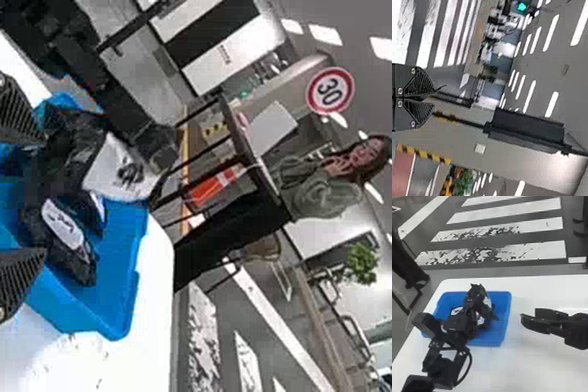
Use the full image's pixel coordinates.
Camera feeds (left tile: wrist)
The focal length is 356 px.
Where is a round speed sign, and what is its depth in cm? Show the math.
Pixel: (329, 90)
Opposite edges: (307, 90), (353, 90)
Span in pixels = 353 - 307 = 46 px
Real span: about 40.2 cm
Distance from the camera = focal length * real span / span in pixels = 356 * 40.2 / 46 = 311.1 cm
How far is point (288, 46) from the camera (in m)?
6.630
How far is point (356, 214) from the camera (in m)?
6.998
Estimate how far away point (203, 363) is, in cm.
228.8
